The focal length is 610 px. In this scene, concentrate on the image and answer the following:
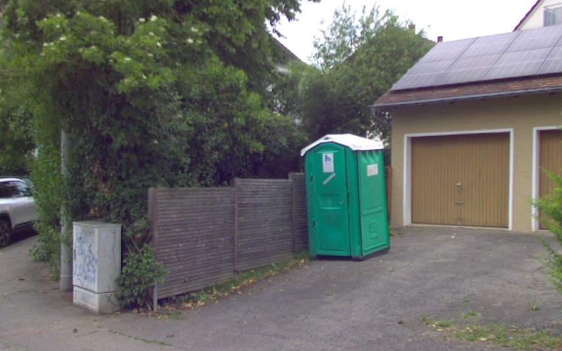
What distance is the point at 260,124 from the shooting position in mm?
9408

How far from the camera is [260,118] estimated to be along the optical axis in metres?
9.05

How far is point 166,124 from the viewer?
25.5ft

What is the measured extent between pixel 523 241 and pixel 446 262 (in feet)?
8.73

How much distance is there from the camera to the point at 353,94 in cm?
2210

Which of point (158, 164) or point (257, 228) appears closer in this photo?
point (158, 164)

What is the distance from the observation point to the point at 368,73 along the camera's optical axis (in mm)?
22173

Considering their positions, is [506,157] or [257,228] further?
[506,157]

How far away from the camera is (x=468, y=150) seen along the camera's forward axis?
1446 cm

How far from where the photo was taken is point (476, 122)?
14066 mm

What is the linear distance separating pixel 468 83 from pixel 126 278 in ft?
31.9

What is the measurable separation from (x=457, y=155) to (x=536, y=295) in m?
7.50

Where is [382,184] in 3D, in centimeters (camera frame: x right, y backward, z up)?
(187, -1129, -17)

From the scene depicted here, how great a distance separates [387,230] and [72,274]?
565cm

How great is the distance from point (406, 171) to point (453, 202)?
4.38 ft

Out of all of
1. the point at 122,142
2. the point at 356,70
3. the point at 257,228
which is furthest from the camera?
the point at 356,70

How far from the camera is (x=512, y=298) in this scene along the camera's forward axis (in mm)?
7400

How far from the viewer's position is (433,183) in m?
15.0

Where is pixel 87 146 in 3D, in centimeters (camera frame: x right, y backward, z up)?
(-256, -794, 37)

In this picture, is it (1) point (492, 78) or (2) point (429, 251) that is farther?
(1) point (492, 78)

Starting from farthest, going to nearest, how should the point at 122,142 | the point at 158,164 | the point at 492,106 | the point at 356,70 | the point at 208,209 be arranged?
the point at 356,70, the point at 492,106, the point at 208,209, the point at 158,164, the point at 122,142

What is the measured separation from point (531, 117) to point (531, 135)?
389 mm

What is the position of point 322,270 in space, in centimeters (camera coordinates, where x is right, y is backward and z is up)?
(66, -983, -150)
